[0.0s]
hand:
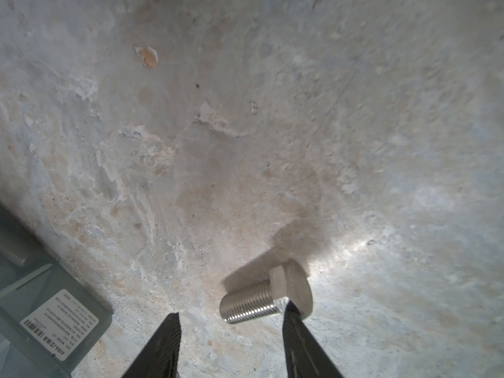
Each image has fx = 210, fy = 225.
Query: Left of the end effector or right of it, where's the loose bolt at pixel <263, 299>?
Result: Right
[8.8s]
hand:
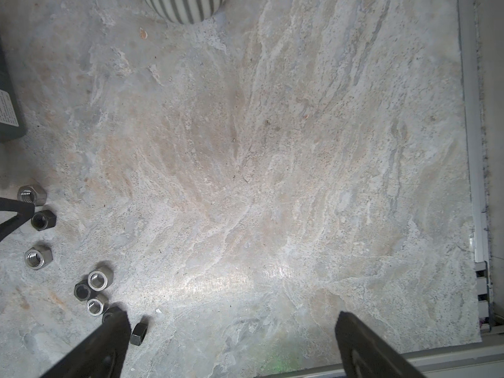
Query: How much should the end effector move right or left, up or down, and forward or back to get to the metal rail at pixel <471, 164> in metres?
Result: 0.274 meters right, 0.018 meters up and 0.169 meters forward
